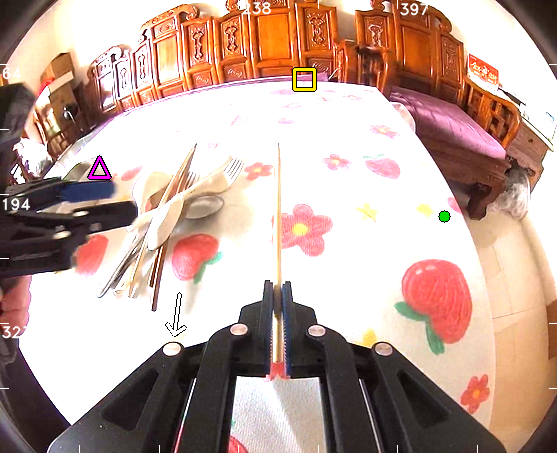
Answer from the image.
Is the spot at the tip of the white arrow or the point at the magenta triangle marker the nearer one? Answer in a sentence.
The spot at the tip of the white arrow is closer to the camera.
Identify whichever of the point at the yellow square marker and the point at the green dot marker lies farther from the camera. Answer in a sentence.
The point at the yellow square marker is deeper.
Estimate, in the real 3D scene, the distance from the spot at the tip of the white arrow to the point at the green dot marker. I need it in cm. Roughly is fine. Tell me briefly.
approx 28 centimeters
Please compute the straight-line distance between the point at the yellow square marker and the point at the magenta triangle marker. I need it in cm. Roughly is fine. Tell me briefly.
Around 96 centimeters, point to point.
